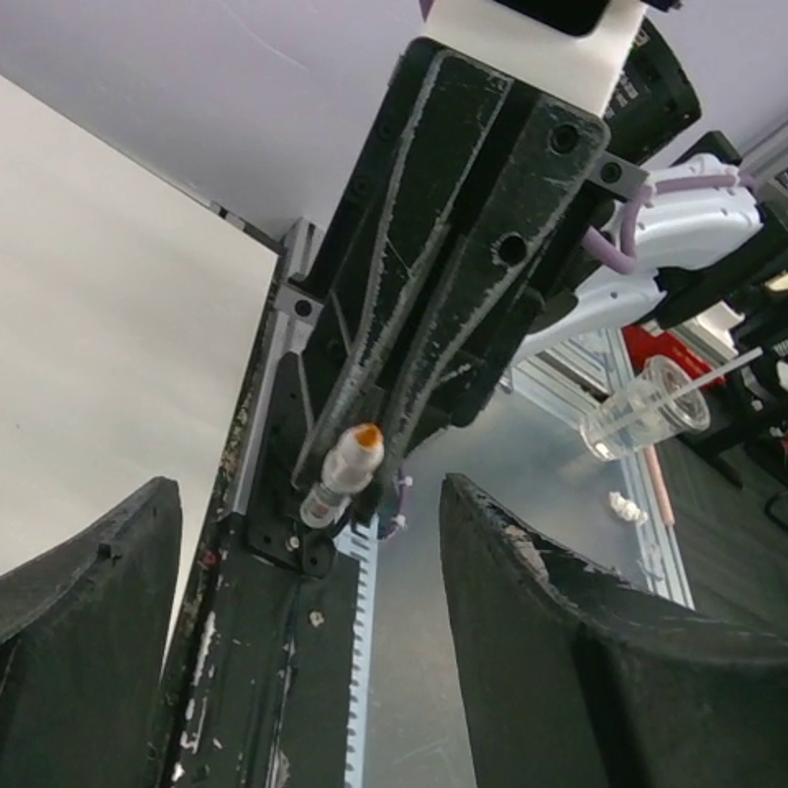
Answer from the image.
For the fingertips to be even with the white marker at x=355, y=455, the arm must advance 0.9 centimeters.
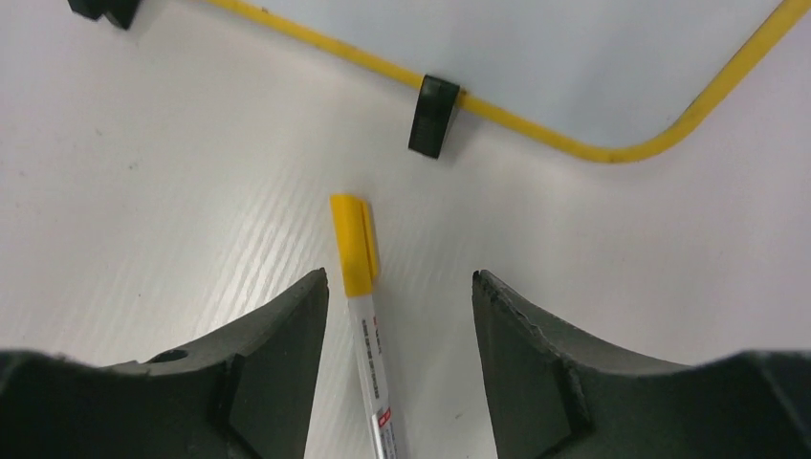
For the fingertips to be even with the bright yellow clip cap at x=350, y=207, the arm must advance 3.1 centimeters.
